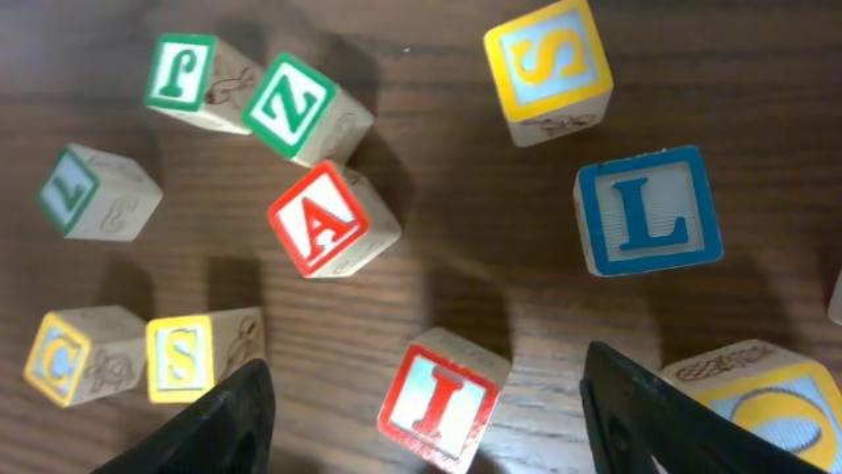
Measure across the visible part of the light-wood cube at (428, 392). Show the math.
True span ≈ 2.9 cm
Edge pixels: (395, 378), (488, 419)
Apparent span = sqrt((488 - 395)^2 + (419 - 378)^2) = 102 px
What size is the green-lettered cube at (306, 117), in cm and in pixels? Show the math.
True span ≈ 4.0 cm
Edge pixels: (259, 86), (353, 149)
Apparent span = sqrt((353 - 259)^2 + (149 - 86)^2) = 113 px
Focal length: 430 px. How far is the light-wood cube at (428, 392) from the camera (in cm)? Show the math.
Depth = focal length * true span / apparent span = 430 * 2.9 / 102 = 12.2 cm
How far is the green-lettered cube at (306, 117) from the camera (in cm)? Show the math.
Depth = focal length * true span / apparent span = 430 * 4.0 / 113 = 15.2 cm
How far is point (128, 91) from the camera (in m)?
0.214
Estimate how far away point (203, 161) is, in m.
0.196
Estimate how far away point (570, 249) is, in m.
0.144
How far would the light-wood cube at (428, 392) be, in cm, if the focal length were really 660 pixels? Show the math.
Depth = focal length * true span / apparent span = 660 * 2.9 / 102 = 18.8 cm
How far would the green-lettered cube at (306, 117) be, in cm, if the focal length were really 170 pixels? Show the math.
Depth = focal length * true span / apparent span = 170 * 4.0 / 113 = 6.0 cm
